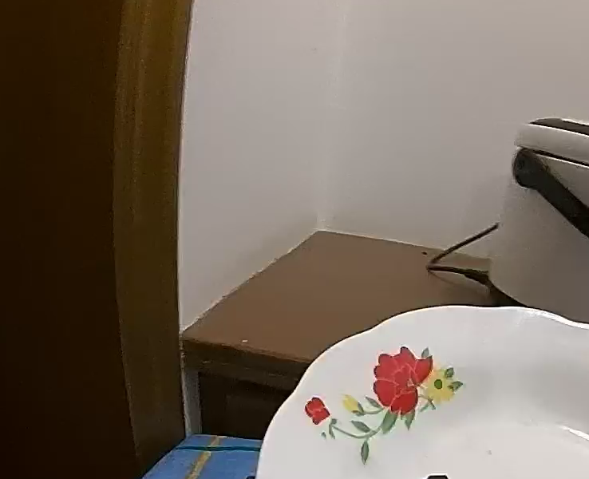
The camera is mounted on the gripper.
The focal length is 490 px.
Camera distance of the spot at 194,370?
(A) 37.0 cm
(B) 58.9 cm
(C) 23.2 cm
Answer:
A
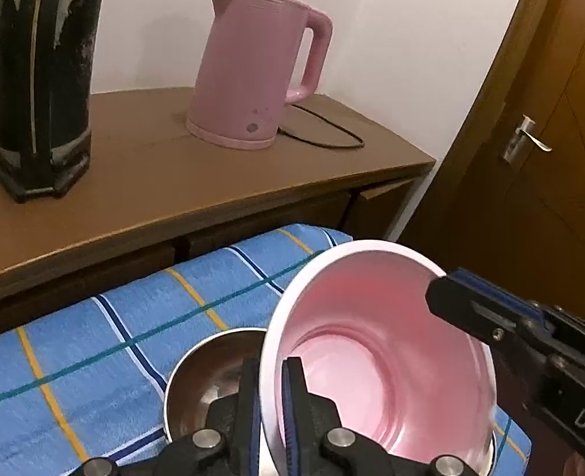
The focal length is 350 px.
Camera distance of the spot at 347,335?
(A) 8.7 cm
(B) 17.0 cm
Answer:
B
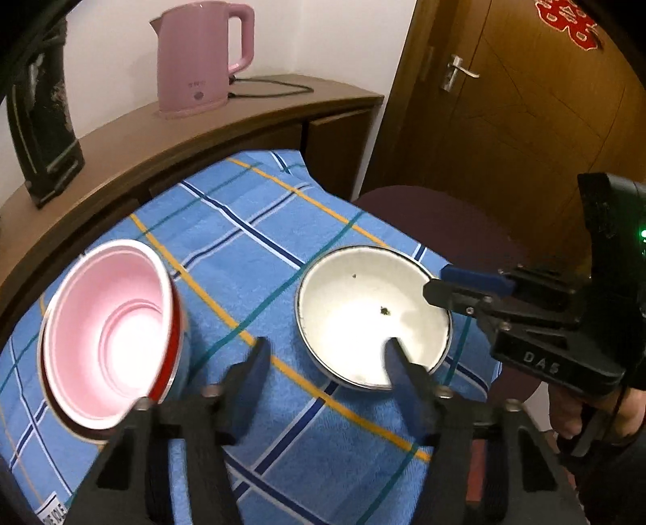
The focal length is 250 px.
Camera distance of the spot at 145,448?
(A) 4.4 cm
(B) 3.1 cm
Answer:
A
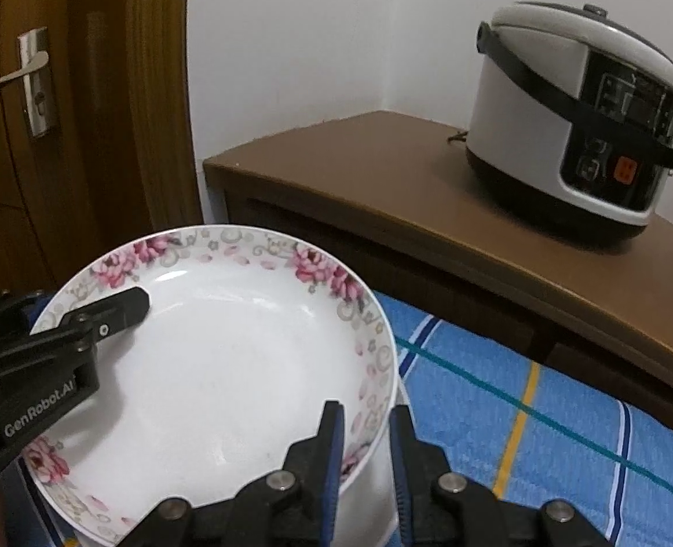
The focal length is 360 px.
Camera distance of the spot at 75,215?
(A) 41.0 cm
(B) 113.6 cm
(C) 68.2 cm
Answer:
A
